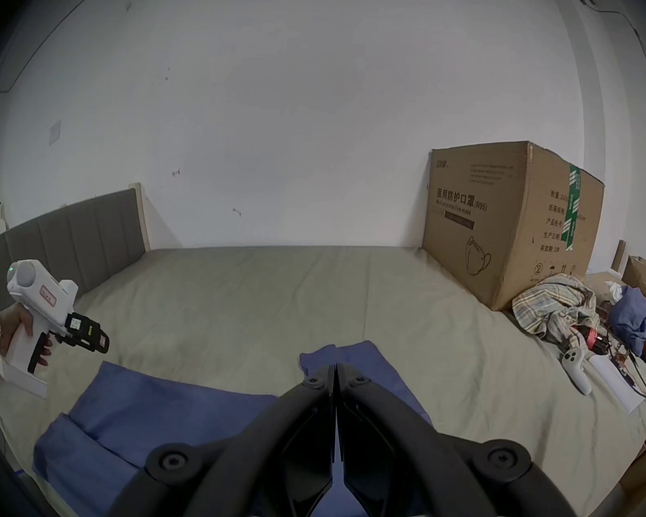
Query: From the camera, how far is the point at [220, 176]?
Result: 98.1cm
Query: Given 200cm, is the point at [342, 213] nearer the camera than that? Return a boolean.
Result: true
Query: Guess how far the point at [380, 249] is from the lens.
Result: 104.0cm
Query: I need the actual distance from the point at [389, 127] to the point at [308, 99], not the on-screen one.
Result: 37.8cm
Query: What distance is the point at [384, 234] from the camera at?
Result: 108.5cm
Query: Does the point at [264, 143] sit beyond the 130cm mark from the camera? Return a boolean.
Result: false
